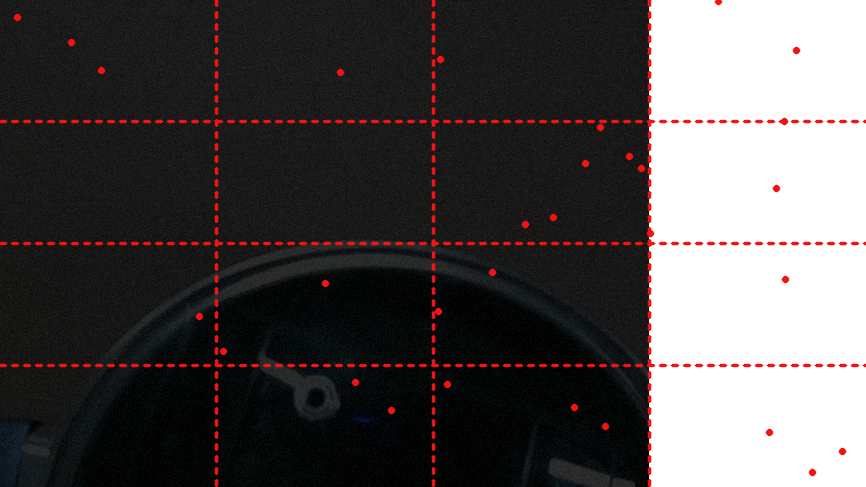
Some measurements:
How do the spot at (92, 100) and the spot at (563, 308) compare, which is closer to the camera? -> the spot at (563, 308)
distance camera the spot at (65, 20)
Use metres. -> about 0.272 m
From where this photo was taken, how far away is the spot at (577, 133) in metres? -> about 0.259 m
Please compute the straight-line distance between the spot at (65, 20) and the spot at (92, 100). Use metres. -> about 0.028 m
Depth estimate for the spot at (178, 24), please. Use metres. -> about 0.269 m
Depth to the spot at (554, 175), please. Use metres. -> about 0.260 m
